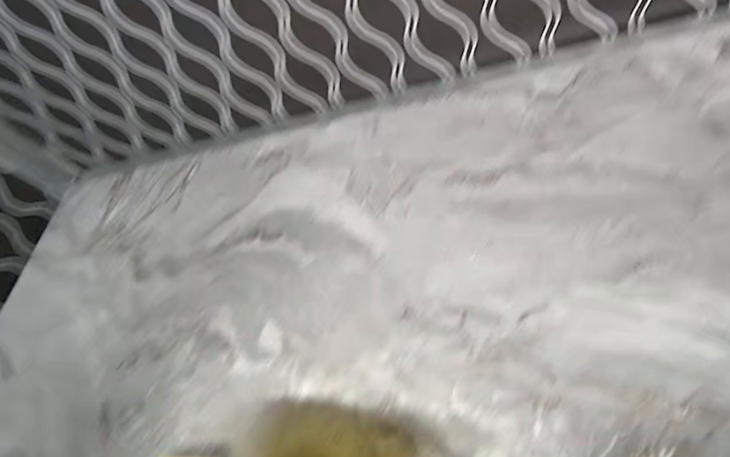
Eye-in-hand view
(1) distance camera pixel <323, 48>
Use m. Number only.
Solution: 0.621
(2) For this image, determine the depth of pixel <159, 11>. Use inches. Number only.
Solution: 25.6
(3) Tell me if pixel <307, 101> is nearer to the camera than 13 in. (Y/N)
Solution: N
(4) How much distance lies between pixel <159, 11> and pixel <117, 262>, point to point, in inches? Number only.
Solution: 10.2
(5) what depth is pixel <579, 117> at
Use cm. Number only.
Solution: 44.0
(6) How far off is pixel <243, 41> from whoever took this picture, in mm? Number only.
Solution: 647
